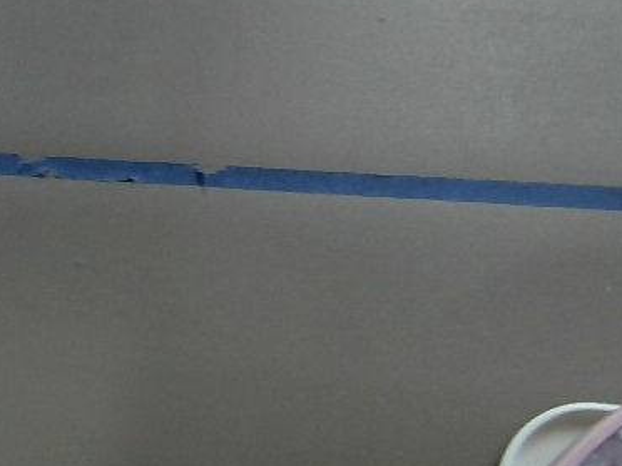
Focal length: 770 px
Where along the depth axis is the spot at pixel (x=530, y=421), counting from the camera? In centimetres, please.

30.6 cm.

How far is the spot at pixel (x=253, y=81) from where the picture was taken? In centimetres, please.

33.2 cm.

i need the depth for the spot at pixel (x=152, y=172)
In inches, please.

12.7 in.

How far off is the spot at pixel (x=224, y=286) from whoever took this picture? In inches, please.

12.4 in.

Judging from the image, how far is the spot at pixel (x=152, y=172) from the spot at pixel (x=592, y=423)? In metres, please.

0.201 m.

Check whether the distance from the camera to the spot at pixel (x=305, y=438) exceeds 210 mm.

Yes.

